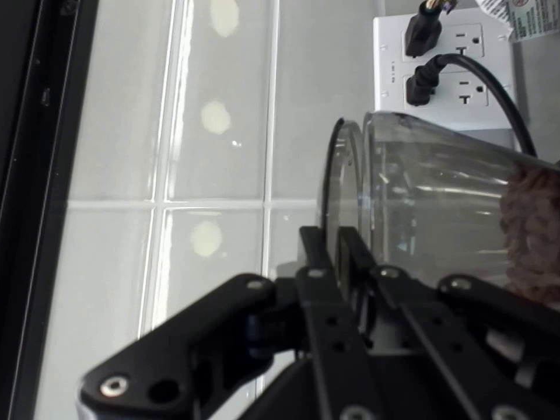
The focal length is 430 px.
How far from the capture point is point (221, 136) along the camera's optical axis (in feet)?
1.349

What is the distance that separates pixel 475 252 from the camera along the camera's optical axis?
0.586ft

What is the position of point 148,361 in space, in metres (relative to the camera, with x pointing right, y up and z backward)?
(-0.028, -0.032, -0.089)

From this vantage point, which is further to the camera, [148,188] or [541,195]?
[148,188]

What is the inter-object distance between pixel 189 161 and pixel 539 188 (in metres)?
0.293

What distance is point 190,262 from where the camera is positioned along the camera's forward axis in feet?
1.262

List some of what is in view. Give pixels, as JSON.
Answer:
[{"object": "clear lid", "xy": [343, 175]}]

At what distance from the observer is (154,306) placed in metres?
0.379

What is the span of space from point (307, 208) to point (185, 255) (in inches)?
4.66

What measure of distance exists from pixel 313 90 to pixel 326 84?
0.013m

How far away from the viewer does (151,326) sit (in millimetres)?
376

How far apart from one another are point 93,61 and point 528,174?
16.55 inches

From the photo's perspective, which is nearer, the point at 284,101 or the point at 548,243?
the point at 548,243

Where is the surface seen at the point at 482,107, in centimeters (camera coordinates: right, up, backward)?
(16.9, 8.6, -37.3)

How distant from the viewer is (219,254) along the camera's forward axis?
1.258 ft

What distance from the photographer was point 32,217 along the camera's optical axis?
0.381 m

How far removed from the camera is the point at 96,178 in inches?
16.21

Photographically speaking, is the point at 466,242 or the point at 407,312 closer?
the point at 407,312
